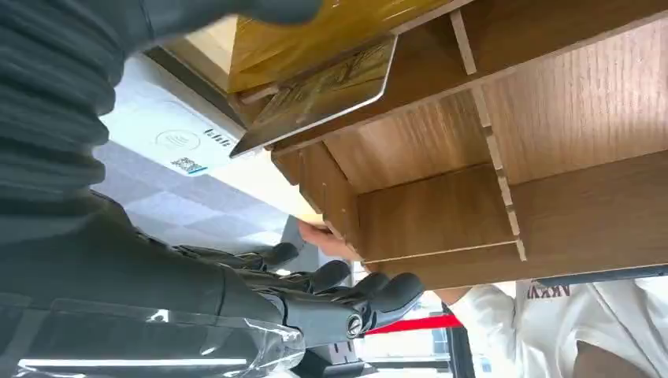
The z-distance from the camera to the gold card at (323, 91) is 113 millimeters.
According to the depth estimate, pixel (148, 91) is 204 millimeters from the camera.
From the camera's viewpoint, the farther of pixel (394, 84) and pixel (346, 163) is pixel (346, 163).
